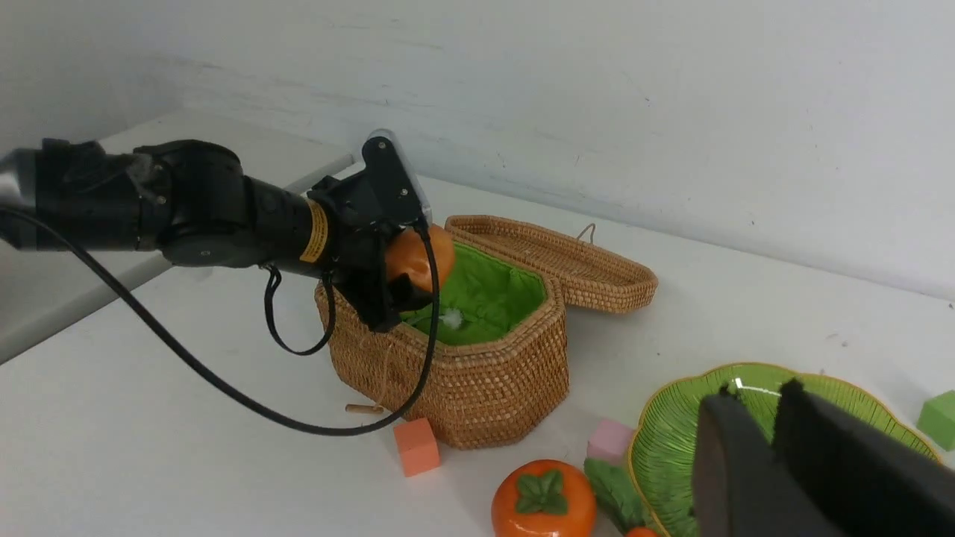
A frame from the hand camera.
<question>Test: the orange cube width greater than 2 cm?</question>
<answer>Yep</answer>
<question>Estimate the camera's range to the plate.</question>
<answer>63.4 cm</answer>
